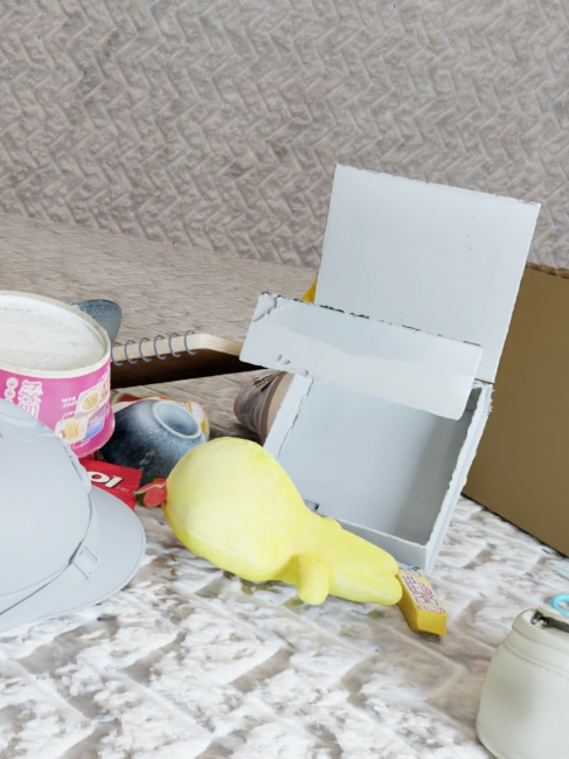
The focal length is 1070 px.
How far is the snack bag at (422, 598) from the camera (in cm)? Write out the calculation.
Endpoints: (400, 569), (438, 635)
Real size ≈ 5.8 cm
Apparent size = √((438 - 400)² + (635 - 569)²) = 76 px
Depth = focal length × real size / apparent size = 1070 × 5.8 / 76 = 81.7 cm
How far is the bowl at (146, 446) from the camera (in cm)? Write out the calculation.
Endpoints: (107, 441), (206, 440)
Real size ≈ 8.8 cm
Apparent size = √((206 - 107)² + (441 - 440)²) = 99 px
Depth = focal length × real size / apparent size = 1070 × 8.8 / 99 = 95.1 cm
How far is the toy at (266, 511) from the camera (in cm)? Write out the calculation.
Endpoints: (200, 445), (393, 605)
Real size ≈ 19.0 cm
Apparent size = √((393 - 200)² + (605 - 445)²) = 251 px
Depth = focal length × real size / apparent size = 1070 × 19.0 / 251 = 81.0 cm
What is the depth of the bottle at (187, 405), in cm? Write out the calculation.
Endpoints: (112, 395), (209, 425)
Real size ≈ 9.9 cm
Apparent size = √((209 - 112)² + (425 - 395)²) = 102 px
Depth = focal length × real size / apparent size = 1070 × 9.9 / 102 = 103.9 cm
